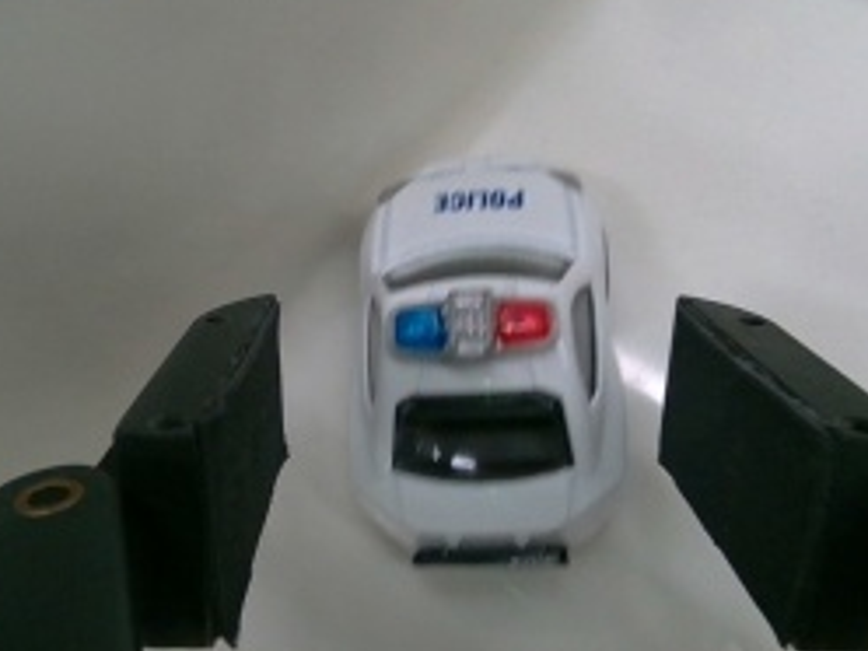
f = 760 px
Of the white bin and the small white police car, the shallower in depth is the white bin.
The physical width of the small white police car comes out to 1.6 inches.
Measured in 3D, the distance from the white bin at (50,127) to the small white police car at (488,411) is 2.8 inches.
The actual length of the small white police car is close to 2.6 inches.
